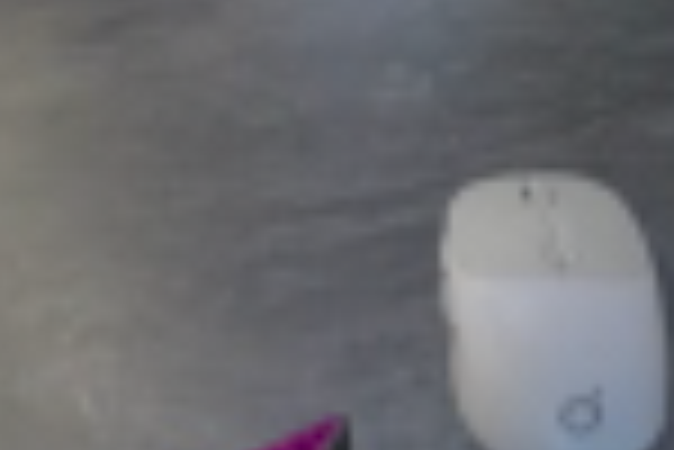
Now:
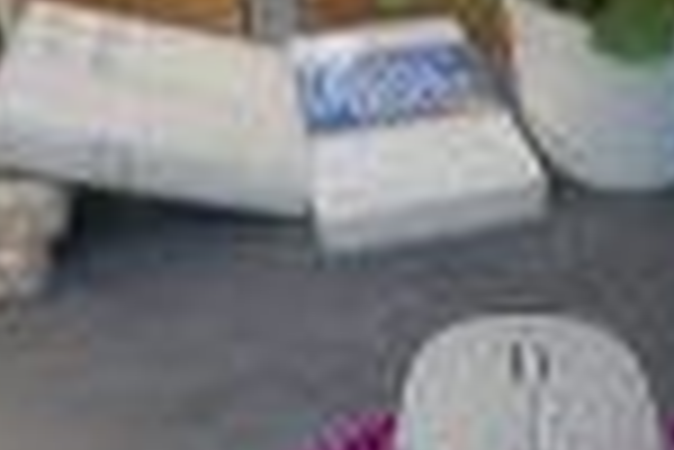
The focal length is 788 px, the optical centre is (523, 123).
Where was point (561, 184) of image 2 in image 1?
out of view
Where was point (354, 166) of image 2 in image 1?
out of view
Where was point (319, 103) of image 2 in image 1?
out of view
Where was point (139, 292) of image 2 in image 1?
out of view
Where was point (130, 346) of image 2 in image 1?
out of view
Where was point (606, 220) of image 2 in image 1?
out of view
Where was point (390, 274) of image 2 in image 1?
out of view
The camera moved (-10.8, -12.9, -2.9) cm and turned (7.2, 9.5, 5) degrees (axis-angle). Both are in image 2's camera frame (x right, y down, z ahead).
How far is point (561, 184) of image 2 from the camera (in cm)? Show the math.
Same point in image 1: out of view, so can't triangulate
Depth ~ 52.2 cm
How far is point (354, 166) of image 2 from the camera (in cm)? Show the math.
Same point in image 1: out of view, so can't triangulate
Depth ~ 48.2 cm
